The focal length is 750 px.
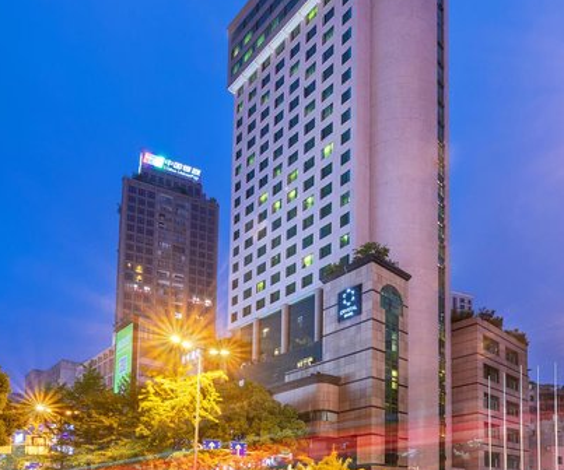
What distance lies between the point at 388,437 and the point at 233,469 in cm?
1984

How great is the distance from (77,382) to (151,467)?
14038mm

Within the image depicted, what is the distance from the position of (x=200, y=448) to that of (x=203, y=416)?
235cm

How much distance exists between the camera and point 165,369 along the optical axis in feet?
214

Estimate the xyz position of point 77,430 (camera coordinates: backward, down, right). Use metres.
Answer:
(-67.13, 17.03, -17.64)

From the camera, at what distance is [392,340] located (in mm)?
78081

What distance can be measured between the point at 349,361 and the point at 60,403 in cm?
2763

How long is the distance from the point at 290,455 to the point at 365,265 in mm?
20744

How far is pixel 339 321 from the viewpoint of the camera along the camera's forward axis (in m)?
78.6

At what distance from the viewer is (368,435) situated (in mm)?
72535

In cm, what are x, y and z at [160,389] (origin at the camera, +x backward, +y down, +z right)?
(-5872, 1193, -926)

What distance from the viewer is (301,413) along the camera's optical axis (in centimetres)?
7431

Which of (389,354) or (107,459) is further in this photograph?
(389,354)

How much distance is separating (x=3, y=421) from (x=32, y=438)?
40.9 metres

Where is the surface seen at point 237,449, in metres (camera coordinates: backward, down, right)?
(-58.10, 16.56, -3.35)

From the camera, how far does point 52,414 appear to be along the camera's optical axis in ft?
215

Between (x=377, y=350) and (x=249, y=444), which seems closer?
(x=249, y=444)

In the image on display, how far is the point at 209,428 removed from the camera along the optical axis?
5917 cm

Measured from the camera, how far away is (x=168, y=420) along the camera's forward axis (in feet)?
185

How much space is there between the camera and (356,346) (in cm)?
7591

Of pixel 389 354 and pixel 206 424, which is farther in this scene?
pixel 389 354
